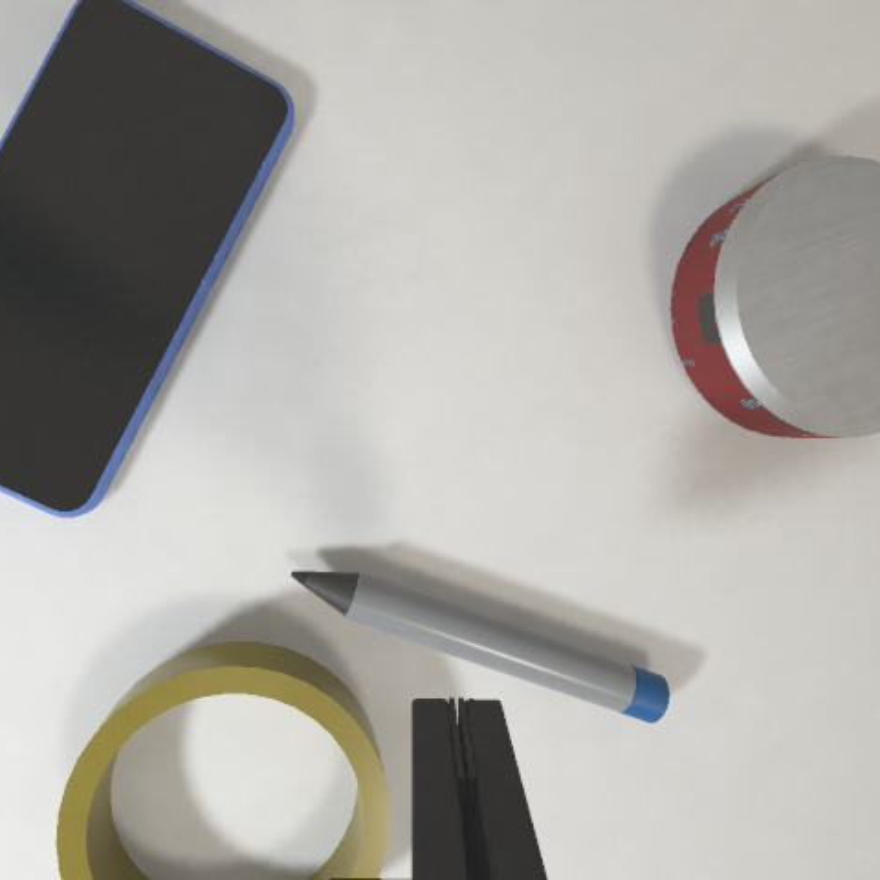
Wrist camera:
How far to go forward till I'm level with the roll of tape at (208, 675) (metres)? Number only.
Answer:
0.039
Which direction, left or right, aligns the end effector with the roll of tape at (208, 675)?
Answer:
left
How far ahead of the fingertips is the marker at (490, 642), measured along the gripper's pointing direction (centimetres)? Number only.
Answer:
5.9
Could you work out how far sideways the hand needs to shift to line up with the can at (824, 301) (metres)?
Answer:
0.111 to the right
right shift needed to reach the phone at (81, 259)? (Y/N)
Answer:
N
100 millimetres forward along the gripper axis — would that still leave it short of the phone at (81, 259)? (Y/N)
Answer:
N
